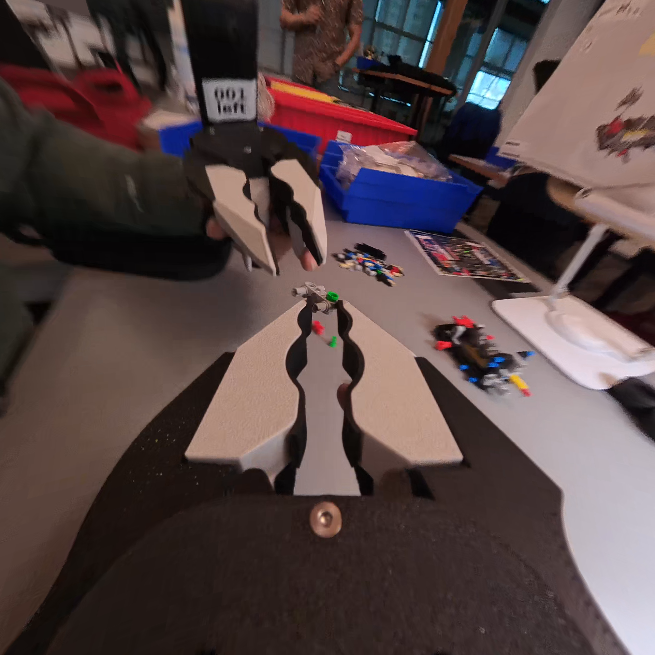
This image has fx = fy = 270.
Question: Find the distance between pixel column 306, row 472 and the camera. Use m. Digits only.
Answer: 0.192

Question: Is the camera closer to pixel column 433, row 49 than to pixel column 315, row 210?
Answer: No

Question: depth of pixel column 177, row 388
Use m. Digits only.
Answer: 0.217

